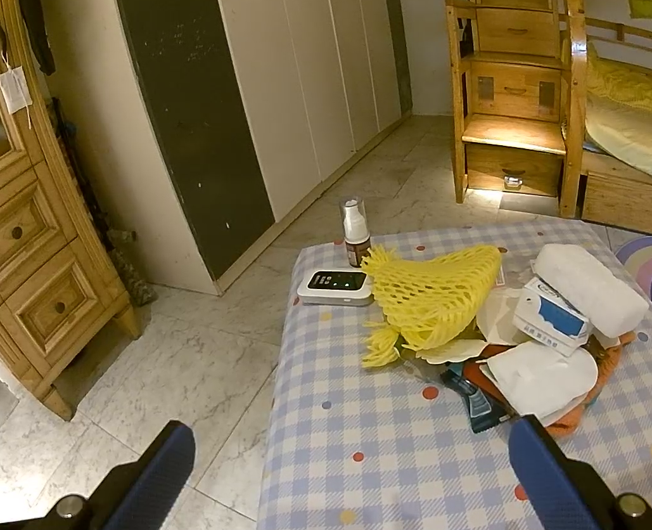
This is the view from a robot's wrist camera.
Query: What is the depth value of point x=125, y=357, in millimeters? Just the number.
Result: 1119
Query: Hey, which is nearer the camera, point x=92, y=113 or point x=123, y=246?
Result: point x=92, y=113
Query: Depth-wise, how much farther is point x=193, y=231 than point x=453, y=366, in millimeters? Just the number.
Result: 811
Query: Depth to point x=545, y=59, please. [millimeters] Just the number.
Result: 1458
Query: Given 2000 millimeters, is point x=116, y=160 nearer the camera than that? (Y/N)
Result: Y
